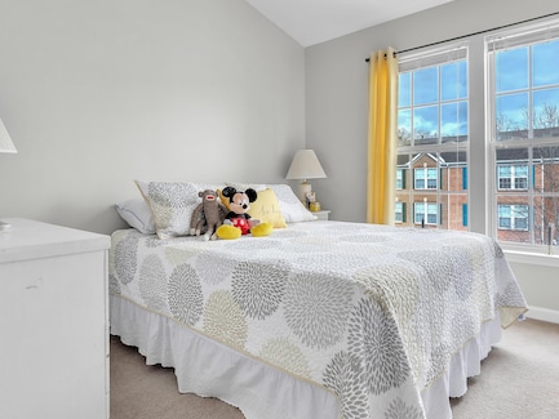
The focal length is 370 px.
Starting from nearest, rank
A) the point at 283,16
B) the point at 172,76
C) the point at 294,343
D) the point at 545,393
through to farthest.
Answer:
the point at 294,343, the point at 545,393, the point at 172,76, the point at 283,16

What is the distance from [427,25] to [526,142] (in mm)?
1301

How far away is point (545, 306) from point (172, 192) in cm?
273

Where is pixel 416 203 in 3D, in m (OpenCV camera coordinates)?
(1.27, -0.06, 3.26)

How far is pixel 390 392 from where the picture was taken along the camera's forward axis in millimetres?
1131

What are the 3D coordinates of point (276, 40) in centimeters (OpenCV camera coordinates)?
(-1, -174, 370)

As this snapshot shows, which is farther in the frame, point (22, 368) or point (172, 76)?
point (172, 76)

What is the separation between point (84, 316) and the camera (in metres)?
1.16

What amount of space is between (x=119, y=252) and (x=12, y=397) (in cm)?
138

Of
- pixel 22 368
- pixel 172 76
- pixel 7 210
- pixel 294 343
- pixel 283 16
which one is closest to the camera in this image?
pixel 22 368

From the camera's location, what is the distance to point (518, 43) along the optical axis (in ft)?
8.28

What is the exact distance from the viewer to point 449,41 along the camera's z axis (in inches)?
111

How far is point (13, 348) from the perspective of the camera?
3.48 ft

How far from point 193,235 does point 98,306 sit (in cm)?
115

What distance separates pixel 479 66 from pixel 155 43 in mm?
2543

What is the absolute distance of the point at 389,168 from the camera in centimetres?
319

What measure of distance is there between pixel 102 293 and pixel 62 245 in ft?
0.62

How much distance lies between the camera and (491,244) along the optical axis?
200 centimetres

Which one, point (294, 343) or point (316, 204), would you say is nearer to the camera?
point (294, 343)

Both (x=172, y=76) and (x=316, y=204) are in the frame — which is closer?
(x=172, y=76)

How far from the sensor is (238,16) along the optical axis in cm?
337

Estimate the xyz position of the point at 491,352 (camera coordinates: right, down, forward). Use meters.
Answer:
(1.26, 0.85, 2.10)

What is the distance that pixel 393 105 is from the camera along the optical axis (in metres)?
3.15
